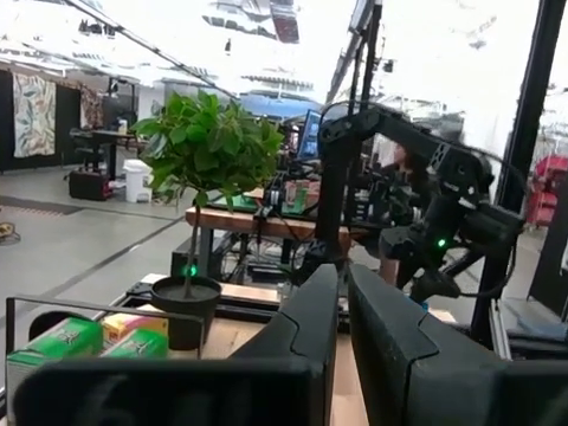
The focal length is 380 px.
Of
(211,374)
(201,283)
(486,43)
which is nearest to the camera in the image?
(211,374)

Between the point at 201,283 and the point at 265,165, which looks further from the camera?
the point at 201,283

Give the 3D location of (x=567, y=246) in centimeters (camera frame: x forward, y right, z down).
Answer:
(297.5, 234.1, 27.8)

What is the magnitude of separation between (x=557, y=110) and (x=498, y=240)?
4.551 m

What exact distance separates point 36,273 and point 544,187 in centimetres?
538.3

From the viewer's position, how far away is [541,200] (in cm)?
459.4

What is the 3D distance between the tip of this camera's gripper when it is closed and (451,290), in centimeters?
53.6

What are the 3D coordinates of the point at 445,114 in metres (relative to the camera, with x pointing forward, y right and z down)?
(4.678, 2.033, -1.243)

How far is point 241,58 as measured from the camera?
16.301 feet

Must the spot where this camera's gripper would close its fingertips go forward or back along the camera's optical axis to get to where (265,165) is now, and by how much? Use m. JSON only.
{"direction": "forward", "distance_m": 0.526}

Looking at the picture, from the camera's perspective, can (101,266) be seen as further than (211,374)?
Yes

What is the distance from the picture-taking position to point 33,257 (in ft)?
10.381

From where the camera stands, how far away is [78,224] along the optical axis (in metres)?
4.218

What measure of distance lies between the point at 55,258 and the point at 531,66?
11.343 ft

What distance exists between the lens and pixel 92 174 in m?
4.972

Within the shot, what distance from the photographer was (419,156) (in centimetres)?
62.3

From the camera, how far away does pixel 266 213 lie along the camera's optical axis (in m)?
1.857

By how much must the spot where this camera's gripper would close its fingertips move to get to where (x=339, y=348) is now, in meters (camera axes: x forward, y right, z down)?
(0.610, 0.087, 0.237)

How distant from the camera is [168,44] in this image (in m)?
5.007

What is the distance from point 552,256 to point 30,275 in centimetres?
420.1

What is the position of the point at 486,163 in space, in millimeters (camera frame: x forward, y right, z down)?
(574, 317, -77)

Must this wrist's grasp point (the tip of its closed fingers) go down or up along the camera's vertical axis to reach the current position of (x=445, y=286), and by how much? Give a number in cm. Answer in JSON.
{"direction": "down", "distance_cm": 9.5}

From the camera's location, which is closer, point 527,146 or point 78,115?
point 527,146

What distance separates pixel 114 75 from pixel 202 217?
4.183 metres

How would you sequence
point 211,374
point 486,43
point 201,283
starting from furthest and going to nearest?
point 486,43
point 201,283
point 211,374

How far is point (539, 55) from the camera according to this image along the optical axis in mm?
647

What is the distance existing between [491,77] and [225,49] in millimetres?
3328
